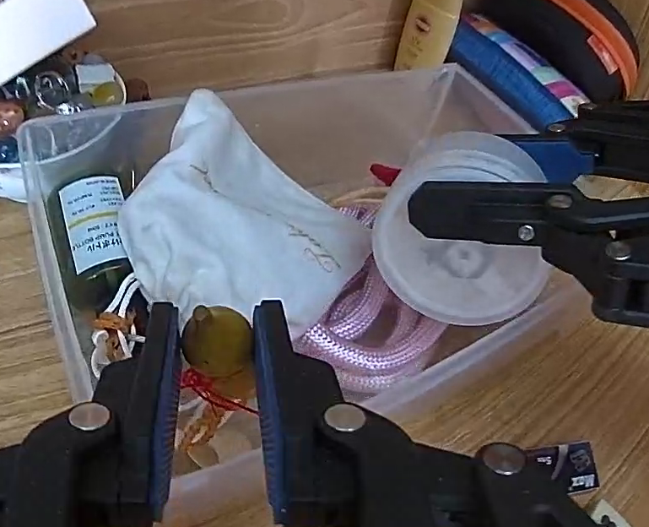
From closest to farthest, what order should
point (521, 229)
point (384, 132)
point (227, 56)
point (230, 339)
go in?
point (230, 339) < point (521, 229) < point (384, 132) < point (227, 56)

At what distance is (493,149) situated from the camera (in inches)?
6.66

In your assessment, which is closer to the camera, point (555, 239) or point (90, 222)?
point (555, 239)

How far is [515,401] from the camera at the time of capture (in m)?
0.251

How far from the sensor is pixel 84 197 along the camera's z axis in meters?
0.198

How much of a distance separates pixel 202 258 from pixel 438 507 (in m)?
0.126

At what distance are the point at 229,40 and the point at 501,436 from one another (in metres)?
0.303

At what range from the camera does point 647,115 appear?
0.559 feet

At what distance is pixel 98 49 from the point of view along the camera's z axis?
0.925ft

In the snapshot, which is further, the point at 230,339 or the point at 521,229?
the point at 521,229

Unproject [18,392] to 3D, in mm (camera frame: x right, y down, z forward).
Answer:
(-123, 58, 185)

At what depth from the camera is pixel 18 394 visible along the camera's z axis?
184mm

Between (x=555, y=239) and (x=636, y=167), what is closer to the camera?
(x=555, y=239)

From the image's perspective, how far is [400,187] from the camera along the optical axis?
178mm

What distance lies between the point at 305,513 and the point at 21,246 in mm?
221

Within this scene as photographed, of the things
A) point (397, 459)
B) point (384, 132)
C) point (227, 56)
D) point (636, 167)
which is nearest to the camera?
point (397, 459)

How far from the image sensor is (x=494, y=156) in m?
0.168

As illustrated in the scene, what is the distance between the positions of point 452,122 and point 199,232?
0.206 metres

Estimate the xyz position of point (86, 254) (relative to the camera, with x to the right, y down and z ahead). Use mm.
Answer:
(-93, -2, 189)

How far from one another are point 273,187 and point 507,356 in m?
0.155

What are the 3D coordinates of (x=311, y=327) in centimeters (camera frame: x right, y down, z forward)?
(-0.5, 2.5, 20.7)

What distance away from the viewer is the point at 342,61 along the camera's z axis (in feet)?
1.356

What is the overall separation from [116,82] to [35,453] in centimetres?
22.5
